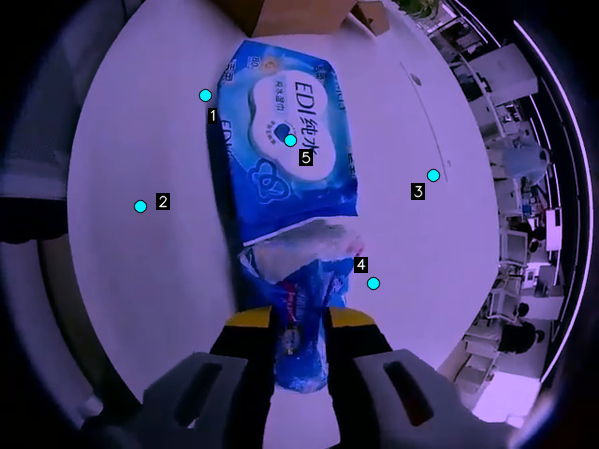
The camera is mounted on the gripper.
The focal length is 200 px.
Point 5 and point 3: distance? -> 27.9 cm
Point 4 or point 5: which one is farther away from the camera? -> point 4
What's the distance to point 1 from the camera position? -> 15.2 cm
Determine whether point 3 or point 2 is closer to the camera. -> point 2
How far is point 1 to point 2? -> 12.3 cm
